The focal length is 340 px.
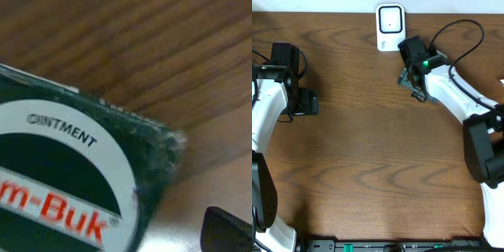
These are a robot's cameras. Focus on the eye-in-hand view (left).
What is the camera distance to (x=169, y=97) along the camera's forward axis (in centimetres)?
11.8

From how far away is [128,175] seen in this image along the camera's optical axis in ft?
0.32

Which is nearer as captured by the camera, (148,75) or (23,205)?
(23,205)

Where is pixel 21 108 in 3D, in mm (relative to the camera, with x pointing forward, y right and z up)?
(91, -29, 5)

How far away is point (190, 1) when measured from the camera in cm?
11.7

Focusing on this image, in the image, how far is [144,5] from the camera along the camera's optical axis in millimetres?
114

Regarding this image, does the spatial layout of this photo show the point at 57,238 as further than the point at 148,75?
No

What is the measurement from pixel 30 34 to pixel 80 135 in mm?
42

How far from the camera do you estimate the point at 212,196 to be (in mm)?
124

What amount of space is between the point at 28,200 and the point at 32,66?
4.6 centimetres

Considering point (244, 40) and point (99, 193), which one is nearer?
point (99, 193)

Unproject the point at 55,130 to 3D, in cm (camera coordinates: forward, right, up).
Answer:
(9.2, -2.0, -0.1)

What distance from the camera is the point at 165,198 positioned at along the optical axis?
0.12 metres

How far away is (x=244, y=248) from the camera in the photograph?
0.262ft

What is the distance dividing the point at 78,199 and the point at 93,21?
0.06 meters

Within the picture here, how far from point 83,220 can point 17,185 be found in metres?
0.02

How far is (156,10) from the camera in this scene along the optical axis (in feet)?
0.38

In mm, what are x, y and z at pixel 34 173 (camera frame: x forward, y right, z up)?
(90, -25, -13)

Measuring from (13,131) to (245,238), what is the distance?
0.201 feet

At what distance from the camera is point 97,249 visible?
9.5 centimetres

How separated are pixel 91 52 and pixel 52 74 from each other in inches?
0.59
